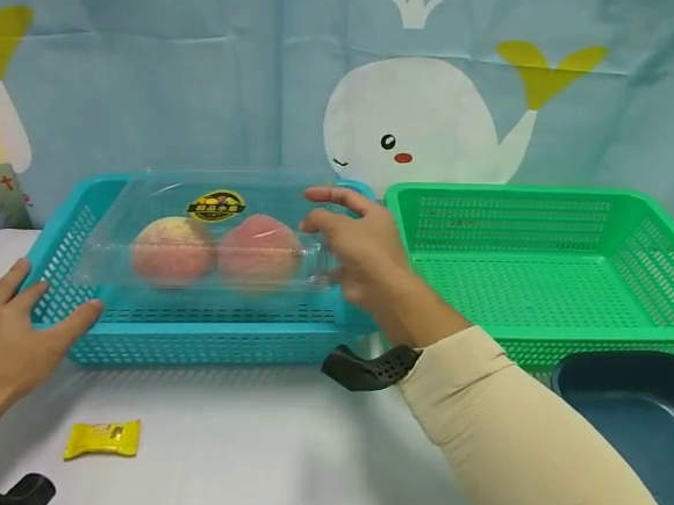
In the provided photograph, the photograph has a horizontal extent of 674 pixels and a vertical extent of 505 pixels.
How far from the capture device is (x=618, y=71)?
1.876ft

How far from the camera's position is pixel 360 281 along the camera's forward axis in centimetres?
42.2

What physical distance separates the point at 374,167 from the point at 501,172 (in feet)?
0.532

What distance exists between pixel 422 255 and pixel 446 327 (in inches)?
12.93

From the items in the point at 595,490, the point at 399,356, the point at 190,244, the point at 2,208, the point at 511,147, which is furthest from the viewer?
the point at 2,208

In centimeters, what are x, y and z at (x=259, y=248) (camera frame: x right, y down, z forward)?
(-6.8, -0.4, 48.2)

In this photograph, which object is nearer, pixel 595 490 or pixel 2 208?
pixel 595 490

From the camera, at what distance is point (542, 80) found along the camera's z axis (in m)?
0.579

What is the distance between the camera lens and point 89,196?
634 millimetres

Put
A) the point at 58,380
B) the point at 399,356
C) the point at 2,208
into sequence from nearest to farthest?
the point at 399,356
the point at 58,380
the point at 2,208

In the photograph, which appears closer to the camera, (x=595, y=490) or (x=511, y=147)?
(x=595, y=490)

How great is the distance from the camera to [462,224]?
27.63 inches

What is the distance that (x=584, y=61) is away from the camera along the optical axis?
0.562 metres

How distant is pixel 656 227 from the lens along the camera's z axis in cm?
64.9

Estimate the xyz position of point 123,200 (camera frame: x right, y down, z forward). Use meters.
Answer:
(-0.211, -0.058, 0.536)

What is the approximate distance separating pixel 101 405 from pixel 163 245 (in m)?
0.187

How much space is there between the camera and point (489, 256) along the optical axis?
2.383 ft

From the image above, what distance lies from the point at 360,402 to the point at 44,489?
0.878 feet

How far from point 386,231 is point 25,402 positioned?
382mm

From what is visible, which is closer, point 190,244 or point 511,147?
point 190,244

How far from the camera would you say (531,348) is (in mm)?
548

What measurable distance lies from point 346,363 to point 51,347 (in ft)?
0.784

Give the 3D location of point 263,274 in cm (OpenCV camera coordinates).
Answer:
(-6.5, 2.1, 48.4)
